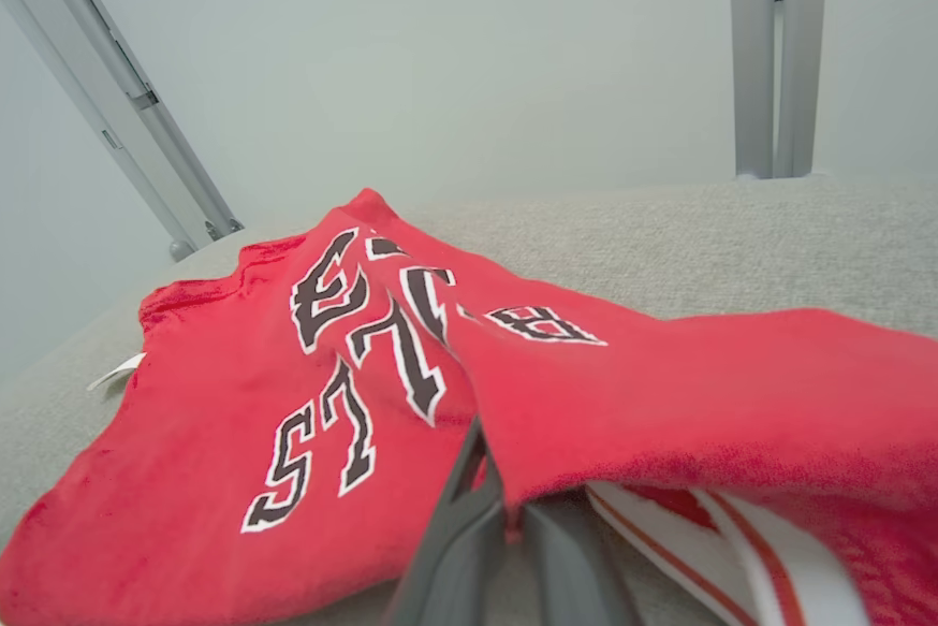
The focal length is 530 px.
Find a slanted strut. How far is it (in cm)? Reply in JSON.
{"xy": [119, 112], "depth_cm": 94.3}
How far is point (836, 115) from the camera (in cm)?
49.5
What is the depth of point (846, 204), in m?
0.253
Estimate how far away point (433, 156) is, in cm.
76.4
